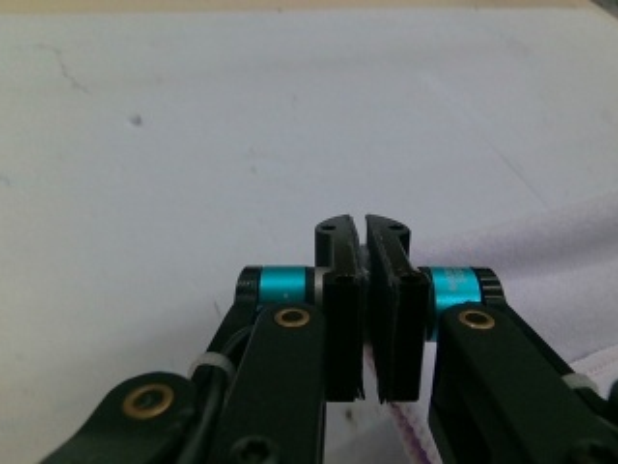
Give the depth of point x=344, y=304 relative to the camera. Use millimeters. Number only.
81

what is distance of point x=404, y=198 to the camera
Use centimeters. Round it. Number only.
21

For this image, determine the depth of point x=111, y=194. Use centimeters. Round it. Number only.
17

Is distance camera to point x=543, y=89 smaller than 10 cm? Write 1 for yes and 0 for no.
0

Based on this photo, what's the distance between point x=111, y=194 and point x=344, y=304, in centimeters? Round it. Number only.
12

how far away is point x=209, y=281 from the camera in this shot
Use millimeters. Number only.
154

